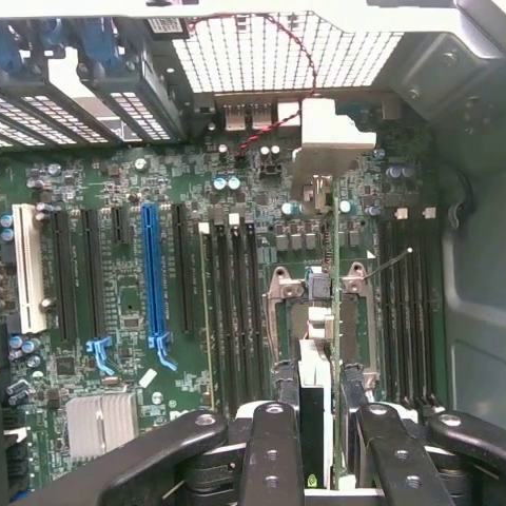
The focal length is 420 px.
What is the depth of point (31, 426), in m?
0.287
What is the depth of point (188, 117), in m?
0.275
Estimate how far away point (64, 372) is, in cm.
28.7
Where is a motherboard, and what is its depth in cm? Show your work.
Pixel: (154, 274)
Edges: (6, 322), (439, 265)
Apparent size = sqrt((439 - 6)^2 + (322 - 265)^2) = 437 px
True size ≈ 30.9 cm
Depth = focal length * true size / apparent size = 420 * 30.9 / 437 = 29.7 cm
